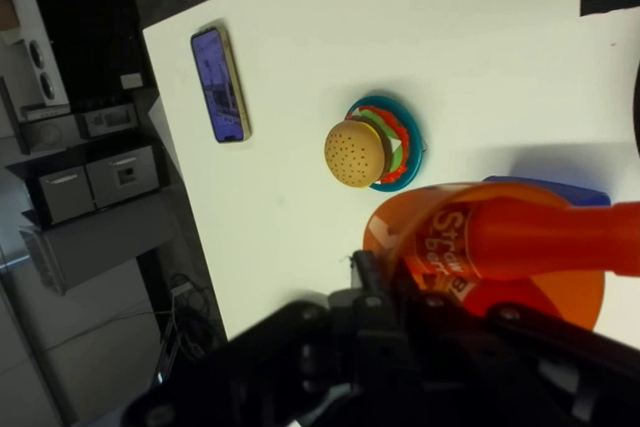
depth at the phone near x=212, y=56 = 59.4 centimetres
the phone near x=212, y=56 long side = 14.6 centimetres
